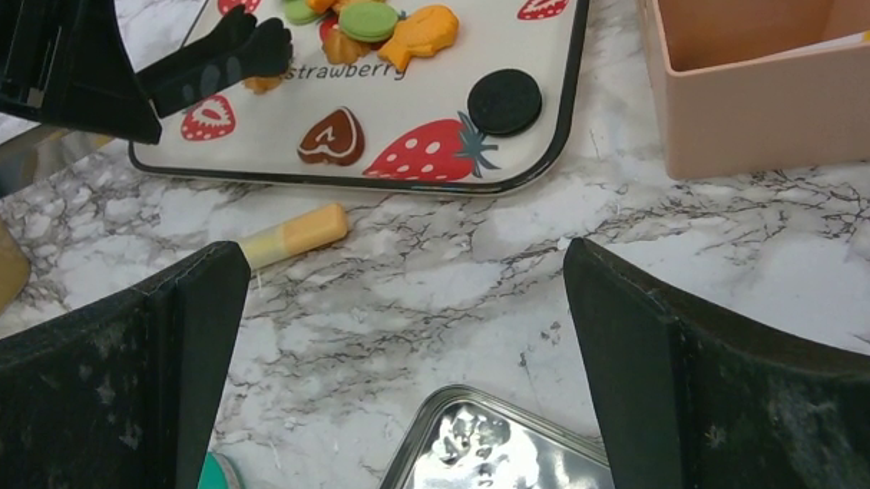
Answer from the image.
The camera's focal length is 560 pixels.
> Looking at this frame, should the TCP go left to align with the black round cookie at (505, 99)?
No
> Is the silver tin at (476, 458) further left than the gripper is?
No
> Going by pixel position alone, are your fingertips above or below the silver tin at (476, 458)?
Above
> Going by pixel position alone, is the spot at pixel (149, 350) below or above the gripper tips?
Below
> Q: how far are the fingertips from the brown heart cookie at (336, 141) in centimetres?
24.2 centimetres
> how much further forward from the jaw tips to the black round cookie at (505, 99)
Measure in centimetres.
18.0 centimetres
